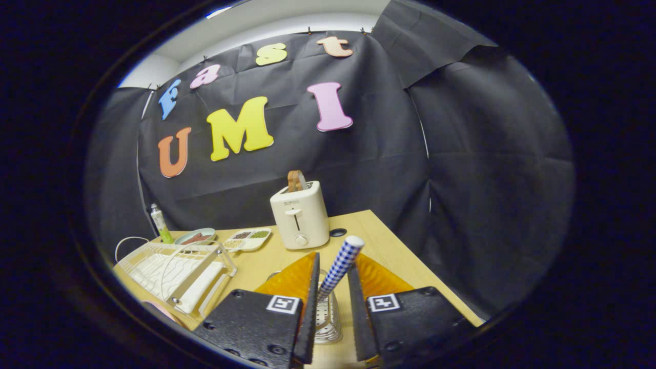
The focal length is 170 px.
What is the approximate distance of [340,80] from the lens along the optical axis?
2.150ft

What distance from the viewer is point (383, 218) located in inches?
29.93

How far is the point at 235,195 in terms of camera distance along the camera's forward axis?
67.5 cm

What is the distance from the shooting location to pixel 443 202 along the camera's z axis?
0.658 metres

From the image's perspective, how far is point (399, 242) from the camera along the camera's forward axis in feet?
1.084

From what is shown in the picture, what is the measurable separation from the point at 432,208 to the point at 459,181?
257mm

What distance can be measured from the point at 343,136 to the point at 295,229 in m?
0.518

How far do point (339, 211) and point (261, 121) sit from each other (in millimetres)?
602

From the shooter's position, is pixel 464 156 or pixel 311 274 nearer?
pixel 311 274

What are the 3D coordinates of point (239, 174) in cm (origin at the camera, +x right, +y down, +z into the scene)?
(-42.6, -7.6, 66.9)

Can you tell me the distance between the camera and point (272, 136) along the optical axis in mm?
669

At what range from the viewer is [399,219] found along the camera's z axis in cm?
76.9

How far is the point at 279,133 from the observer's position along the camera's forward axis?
671 mm

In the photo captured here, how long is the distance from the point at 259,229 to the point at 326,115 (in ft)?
2.020

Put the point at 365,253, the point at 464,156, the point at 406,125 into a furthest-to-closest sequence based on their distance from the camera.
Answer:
the point at 406,125
the point at 464,156
the point at 365,253

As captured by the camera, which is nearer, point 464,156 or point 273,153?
point 464,156

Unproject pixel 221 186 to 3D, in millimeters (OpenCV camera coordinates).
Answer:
(-534, -11, 660)
